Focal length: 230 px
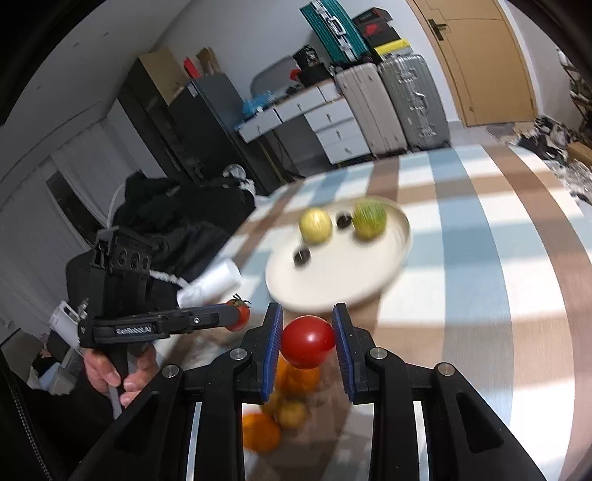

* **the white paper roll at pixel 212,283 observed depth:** 376 millimeters
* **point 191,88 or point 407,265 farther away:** point 191,88
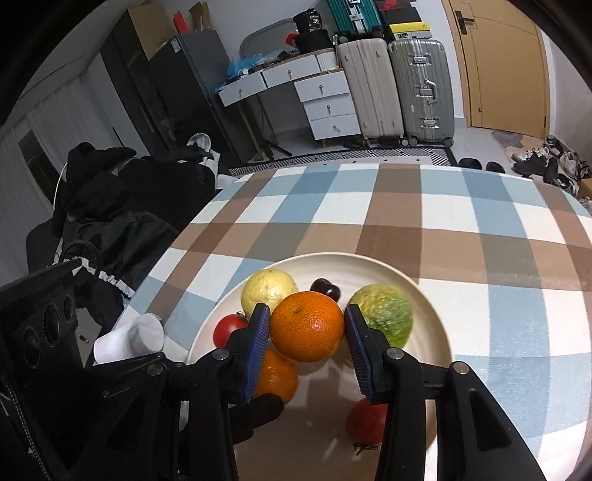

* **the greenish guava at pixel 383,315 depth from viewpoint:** 131 millimeters
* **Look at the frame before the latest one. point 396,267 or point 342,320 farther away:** point 396,267
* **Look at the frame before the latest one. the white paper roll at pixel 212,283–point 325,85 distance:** 1871 millimeters
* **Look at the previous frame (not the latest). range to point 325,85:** 1497 millimeters
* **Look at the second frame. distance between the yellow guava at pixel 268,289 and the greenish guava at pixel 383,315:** 87 millimeters
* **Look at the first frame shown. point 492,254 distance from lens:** 191 millimeters
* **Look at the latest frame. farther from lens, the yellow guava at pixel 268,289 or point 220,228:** point 220,228
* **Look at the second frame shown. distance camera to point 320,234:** 273 millimeters
